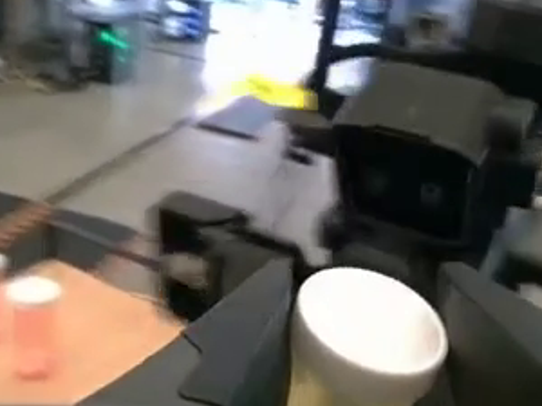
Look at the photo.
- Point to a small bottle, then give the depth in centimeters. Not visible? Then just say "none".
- (349,379), 9.0 cm
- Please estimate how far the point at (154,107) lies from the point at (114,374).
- 395.7 cm.
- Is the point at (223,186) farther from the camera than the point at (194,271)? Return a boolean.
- True
